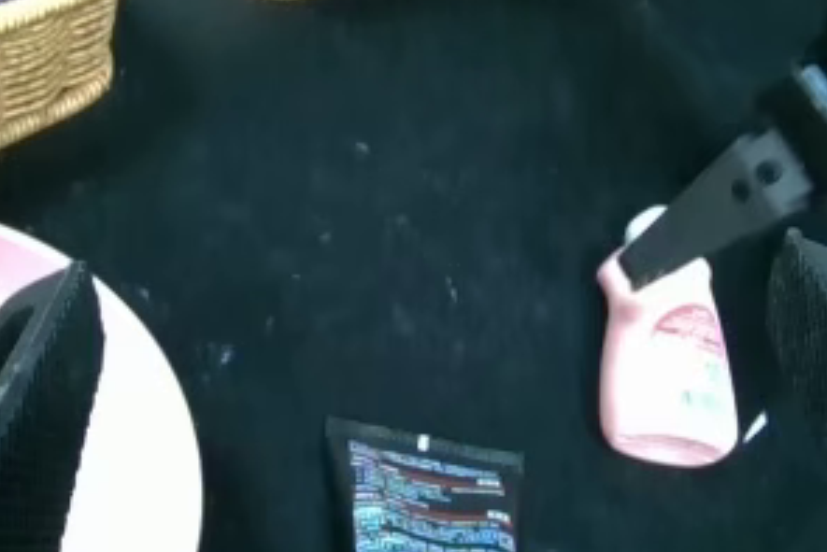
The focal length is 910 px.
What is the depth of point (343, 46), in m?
0.405
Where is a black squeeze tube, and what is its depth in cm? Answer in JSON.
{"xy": [424, 486], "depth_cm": 30.8}
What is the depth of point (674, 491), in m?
0.355
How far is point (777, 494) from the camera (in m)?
0.372
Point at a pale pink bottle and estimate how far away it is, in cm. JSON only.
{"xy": [668, 382], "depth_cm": 34.7}
